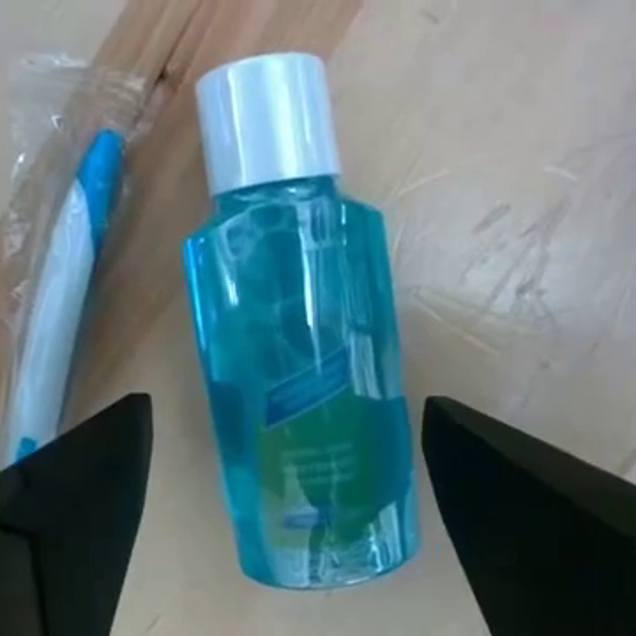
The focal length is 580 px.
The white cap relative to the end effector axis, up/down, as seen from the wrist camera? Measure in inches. 2.1 inches up
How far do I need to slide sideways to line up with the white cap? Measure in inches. 0.2 inches to the left
